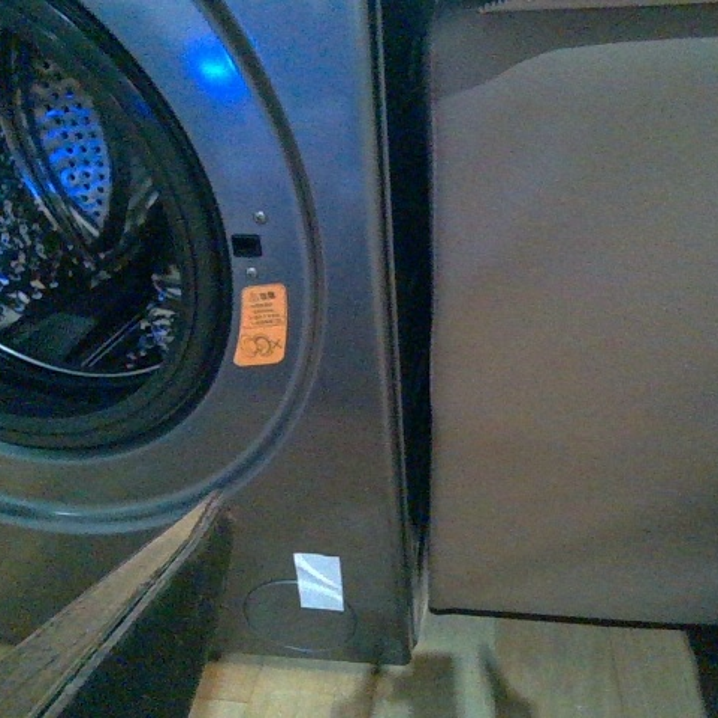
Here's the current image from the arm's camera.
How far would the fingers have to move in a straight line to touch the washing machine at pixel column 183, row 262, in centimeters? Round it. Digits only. 35
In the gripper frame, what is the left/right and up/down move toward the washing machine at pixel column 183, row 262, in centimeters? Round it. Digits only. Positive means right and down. -16, 7
